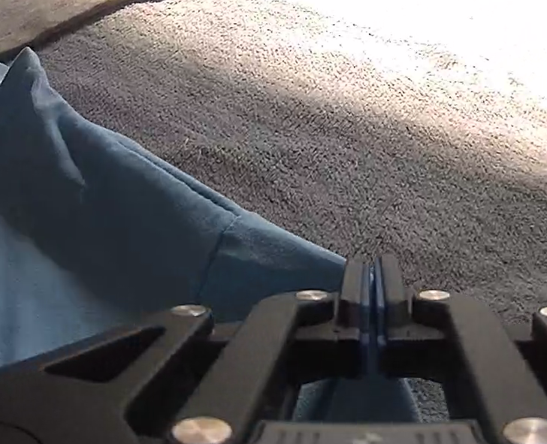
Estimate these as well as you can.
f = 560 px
Distance of the point at 106,121 relative to the grey bed cover near 432,95? 0.189m
Checking: how far is the grey bed cover near 432,95 from my camera right now? 0.322m
Find how much deeper the point at 104,92 is than the point at 406,343 in this image. 0.185m
Work out how far the point at 134,16 is from the camera's viewpoint. 0.337m
Where along the depth axis is the point at 106,121, counting from the camera? 0.268m
what is distance of the point at 81,369 to the camera 0.078m
Need depth of the point at 124,213 from the camera. 0.205m
How much distance separates the camera from the point at 433,180? 0.276m
